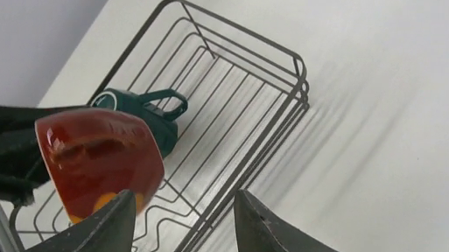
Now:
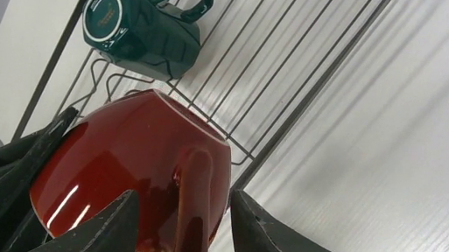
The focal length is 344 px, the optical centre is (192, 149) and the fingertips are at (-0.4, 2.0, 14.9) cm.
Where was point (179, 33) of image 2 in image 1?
[161, 127]
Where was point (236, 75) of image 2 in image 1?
[202, 160]
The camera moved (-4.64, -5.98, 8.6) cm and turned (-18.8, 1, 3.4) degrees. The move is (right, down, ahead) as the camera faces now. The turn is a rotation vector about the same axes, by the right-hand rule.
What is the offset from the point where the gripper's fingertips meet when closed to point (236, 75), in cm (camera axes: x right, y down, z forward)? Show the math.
In image 1: (202, 160)
Lens distortion: small
With the camera's turn undone = (202, 160) rotated by (18.8, -1, -3.4) degrees = (193, 44)
Shift in x = 193 − 236 = -43 px
Pixels from centre = 193 − 192 = 1 px
Depth = (focal length × move right − pixels from centre × move ahead) ÷ shift = (344 × (-4.64) − 1 × 8.6) ÷ (-43) = (-1596.16 − 8.6) ÷ (-43) = -1604.76 ÷ (-43) = 37.3 cm
Right of the camera = (x − centre x) × depth ÷ focal length = (236 − 192) × 37.3 ÷ 344 = 4.8 cm
Down from the camera = (y − centre y) × depth ÷ focal length = (75 − 149) × 37.3 ÷ 344 = -8.0 cm
Offset = (right, down, depth) − fingertips = (4.8, -8.0, 37.3) − (-0.4, 2.0, 14.9) = (5.2, -10.0, 22.4) cm
Would the fingertips close on that exact spot? no
